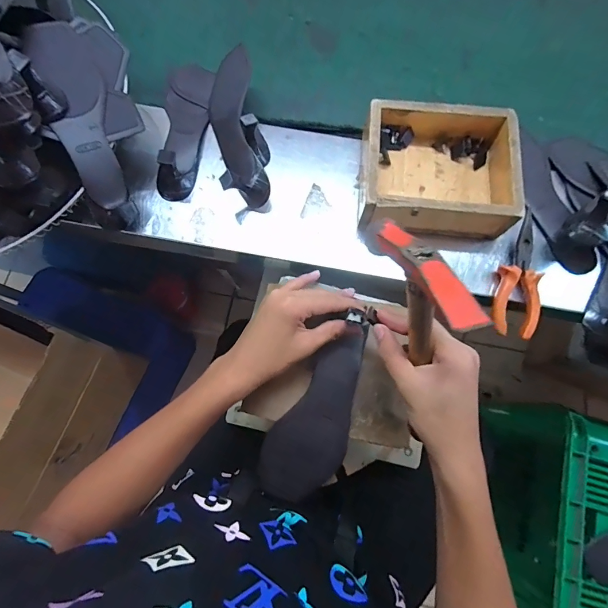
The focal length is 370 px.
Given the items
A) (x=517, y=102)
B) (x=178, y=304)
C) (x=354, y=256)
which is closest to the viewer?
(x=354, y=256)

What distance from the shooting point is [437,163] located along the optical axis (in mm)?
506

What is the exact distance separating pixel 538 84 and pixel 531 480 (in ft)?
3.408

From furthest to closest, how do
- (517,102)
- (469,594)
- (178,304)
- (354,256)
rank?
(178,304)
(517,102)
(354,256)
(469,594)

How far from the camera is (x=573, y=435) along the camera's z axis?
0.644 metres

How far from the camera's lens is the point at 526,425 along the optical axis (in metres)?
1.160

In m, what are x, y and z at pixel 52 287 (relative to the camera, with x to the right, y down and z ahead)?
(-0.723, -0.048, 1.045)

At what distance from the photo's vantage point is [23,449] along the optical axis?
0.546 meters

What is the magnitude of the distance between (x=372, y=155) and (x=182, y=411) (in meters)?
0.357

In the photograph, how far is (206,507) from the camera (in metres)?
0.350

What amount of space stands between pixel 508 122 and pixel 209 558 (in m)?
0.558

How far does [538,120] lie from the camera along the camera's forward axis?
1.836 ft

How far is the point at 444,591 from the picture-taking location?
13.02 inches

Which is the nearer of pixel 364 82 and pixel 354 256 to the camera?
pixel 354 256

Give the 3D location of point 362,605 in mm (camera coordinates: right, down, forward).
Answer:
(52, 270, 338)

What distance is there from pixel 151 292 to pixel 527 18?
1.109 m

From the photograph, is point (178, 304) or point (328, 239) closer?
point (328, 239)

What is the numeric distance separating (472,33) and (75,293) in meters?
1.134

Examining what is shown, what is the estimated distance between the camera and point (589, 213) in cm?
44.1

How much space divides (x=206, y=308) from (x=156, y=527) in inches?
38.54

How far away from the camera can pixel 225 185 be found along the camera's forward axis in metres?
0.442

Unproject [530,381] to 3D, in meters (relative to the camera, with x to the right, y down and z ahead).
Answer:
(0.692, 0.237, 1.177)

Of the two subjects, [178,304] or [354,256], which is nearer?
[354,256]
